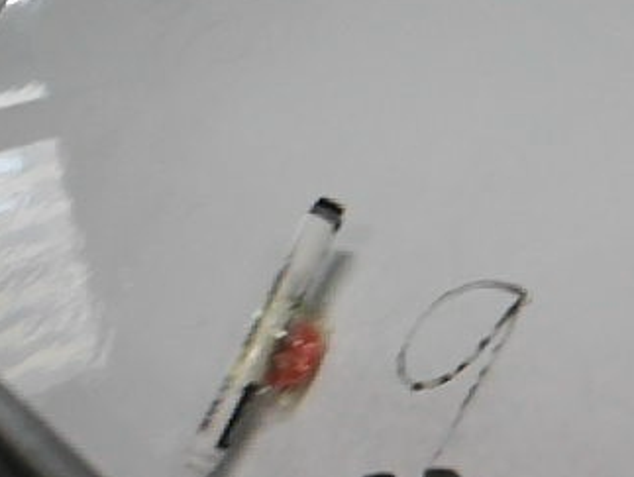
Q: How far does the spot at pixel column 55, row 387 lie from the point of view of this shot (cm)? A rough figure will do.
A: That's 51 cm.
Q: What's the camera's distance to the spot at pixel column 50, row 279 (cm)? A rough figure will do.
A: I'd say 57 cm.
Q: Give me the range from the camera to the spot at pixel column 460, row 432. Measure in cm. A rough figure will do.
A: 33 cm, roughly.
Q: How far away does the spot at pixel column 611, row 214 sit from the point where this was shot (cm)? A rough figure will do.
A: Around 33 cm.
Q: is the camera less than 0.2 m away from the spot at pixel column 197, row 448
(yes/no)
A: no
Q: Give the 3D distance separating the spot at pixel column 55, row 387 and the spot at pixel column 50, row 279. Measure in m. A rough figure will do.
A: It comes to 0.08 m.
